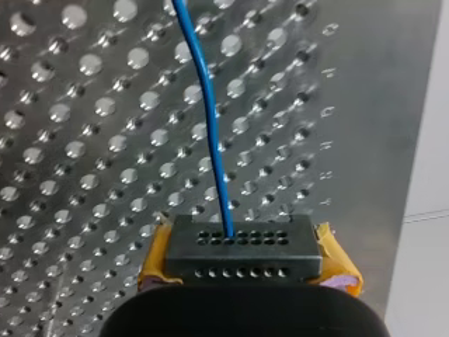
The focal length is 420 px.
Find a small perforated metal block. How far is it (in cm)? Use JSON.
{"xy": [271, 253], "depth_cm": 11.2}
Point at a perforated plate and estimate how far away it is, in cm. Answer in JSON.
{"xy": [72, 153], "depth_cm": 20.5}
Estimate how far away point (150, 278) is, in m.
0.111
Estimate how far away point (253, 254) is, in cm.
11.1
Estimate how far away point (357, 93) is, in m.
0.202
